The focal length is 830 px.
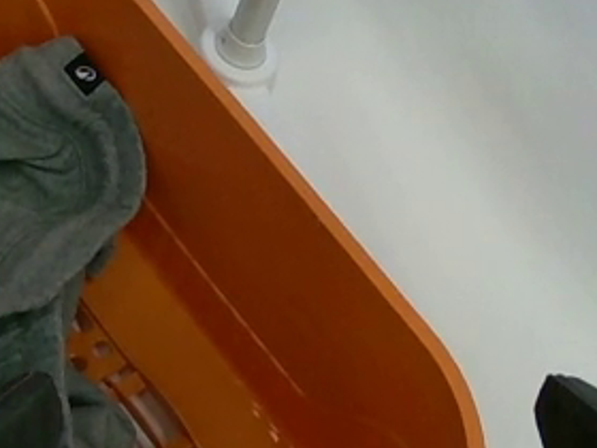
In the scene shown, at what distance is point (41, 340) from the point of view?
33.8 centimetres

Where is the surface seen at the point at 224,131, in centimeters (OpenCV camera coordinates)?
(-3.3, -4.1, 37.6)

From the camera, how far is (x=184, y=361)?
0.458m

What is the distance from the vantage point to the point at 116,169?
1.399 feet

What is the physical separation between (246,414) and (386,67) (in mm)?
313

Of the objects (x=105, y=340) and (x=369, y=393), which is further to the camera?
(x=105, y=340)

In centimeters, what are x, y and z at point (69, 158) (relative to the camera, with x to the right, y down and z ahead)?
(-11.9, -3.3, 43.7)

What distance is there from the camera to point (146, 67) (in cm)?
39.8

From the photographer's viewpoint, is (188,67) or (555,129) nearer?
(188,67)

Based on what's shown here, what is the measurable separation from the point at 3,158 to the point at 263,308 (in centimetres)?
14.9

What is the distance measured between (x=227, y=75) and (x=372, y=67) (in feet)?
0.433

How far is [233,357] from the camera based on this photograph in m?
0.459

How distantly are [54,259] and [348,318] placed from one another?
133mm

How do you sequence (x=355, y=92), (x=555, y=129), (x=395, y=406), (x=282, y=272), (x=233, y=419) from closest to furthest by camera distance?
(x=395, y=406)
(x=282, y=272)
(x=233, y=419)
(x=355, y=92)
(x=555, y=129)

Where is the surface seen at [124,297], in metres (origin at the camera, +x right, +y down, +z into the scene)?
(-0.097, 0.042, 0.466)

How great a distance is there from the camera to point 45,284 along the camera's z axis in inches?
13.96

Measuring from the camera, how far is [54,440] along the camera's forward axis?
14.7cm

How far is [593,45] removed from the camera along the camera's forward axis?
0.739 meters

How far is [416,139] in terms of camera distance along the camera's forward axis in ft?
2.032

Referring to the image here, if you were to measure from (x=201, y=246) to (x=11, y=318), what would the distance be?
0.384 ft

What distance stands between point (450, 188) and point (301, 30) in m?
0.165

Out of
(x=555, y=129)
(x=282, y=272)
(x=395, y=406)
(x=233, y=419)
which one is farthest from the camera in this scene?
(x=555, y=129)

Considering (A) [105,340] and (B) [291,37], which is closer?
(A) [105,340]
